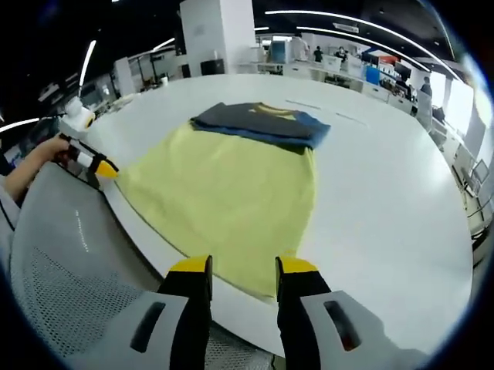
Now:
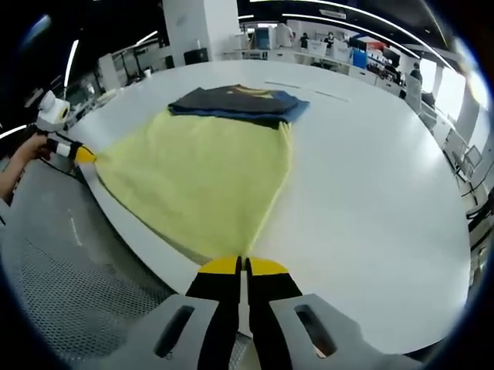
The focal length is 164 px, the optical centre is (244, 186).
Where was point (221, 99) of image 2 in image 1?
[245, 118]
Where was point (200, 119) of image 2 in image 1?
[223, 137]
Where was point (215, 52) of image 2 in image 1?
[231, 63]
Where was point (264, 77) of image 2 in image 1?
[284, 95]
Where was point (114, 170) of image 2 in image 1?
[134, 183]
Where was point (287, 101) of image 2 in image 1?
[310, 124]
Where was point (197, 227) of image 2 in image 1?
[227, 251]
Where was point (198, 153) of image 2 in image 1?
[225, 175]
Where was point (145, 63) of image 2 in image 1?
[161, 70]
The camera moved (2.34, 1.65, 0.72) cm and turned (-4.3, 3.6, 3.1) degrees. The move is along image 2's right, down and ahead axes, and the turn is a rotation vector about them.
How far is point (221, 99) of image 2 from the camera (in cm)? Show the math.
Same point in image 1: (245, 118)
Lens distortion: too large to triangulate
Estimated depth ≈ 37.2 cm
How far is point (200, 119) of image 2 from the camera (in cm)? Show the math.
Same point in image 1: (223, 137)
Lens distortion: too large to triangulate
Estimated depth ≈ 31.8 cm
